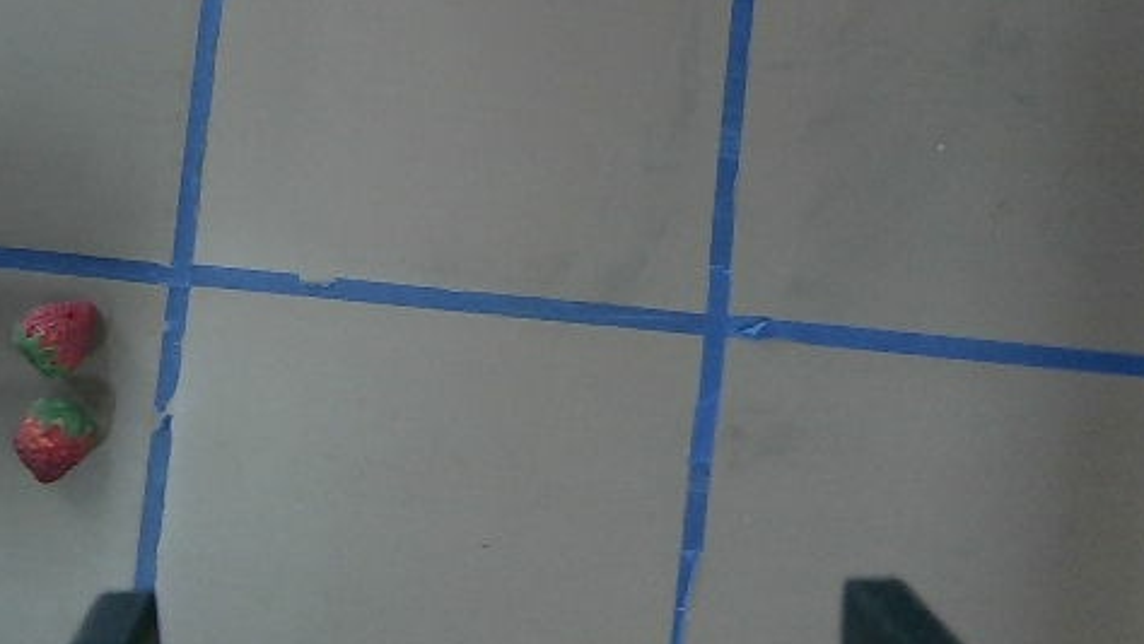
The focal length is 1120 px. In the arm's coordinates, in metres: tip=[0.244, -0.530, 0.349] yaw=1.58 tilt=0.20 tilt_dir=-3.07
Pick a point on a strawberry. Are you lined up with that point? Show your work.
Strawberry: pixel (54, 440)
Spot straight below the gripper: (458, 412)
Gap right in the picture: about -0.173 m
Gap up in the picture: about -0.006 m
Picture right, in the arm's axes = (cos(yaw), sin(yaw)) = (cos(1.58), sin(1.58)) = (-0.009, 1.000)
Picture up, in the arm's axes = (-sin(yaw), cos(yaw)) = (-1.000, -0.009)
Move = gap right * picture right + gap up * picture up = -0.173 * (-0.009, 1.000) + (-0.006) * (-1.000, -0.009) = (0.008, -0.173) m
Goal = tip + move = (0.244, -0.530) + (0.008, -0.173) = (0.252, -0.703) m
Distance to move = sqrt(0.008^2 + (-0.173)^2) = 0.173 m
Lined up (within 0.02 m)? 0.173 >= 0.02, so no
